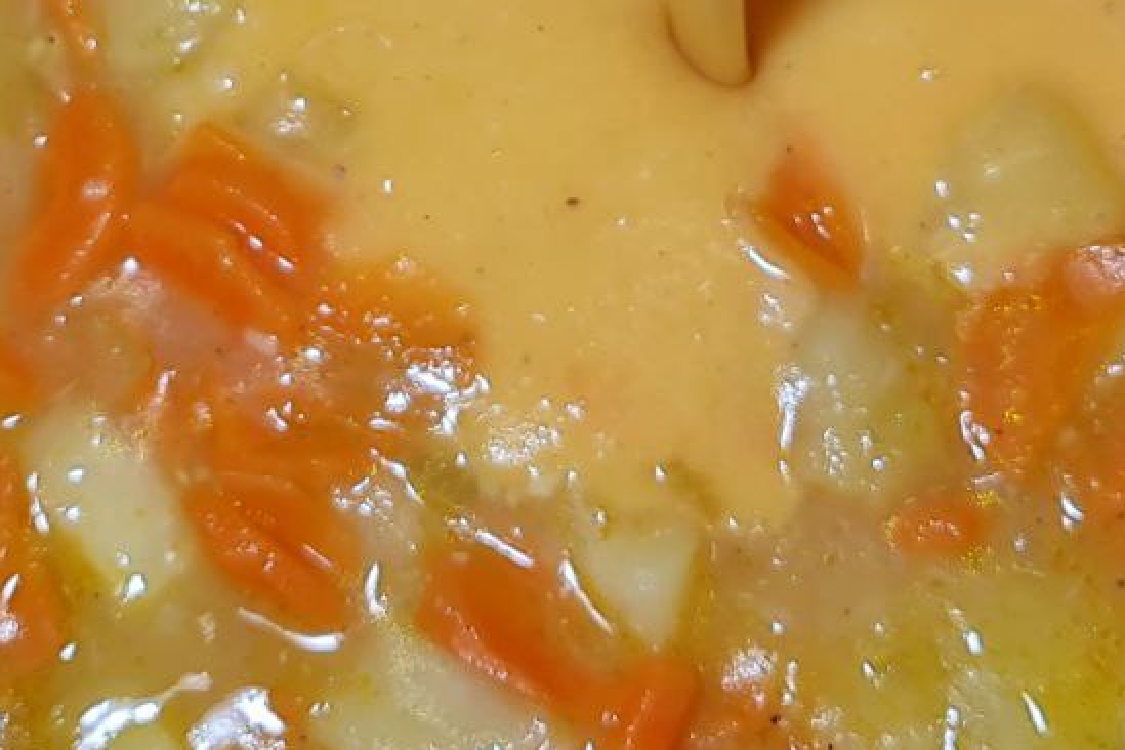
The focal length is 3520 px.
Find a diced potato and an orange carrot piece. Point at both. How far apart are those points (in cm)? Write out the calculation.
Diced potato: pixel (429, 720), depth ~ 34.0 cm
Orange carrot piece: pixel (1039, 351), depth ~ 34.8 cm
Offset in the image plane ~ 6.9 cm
Depth offset = 34.8 - 34.0 = 0.8 cm
Straight-line distance = sqrt(offset in the image plane**2 + depth offset**2) = sqrt(6.9**2 + 0.8**2) = 6.9 cm
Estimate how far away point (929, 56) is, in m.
0.36
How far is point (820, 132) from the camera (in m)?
0.36
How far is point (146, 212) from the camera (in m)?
0.35
